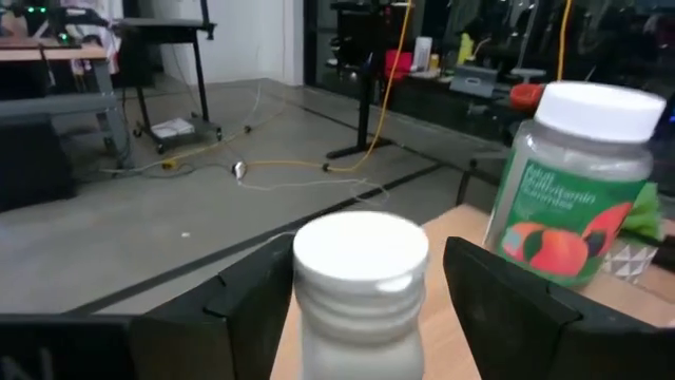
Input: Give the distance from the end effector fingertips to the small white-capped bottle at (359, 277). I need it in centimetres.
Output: 2.5
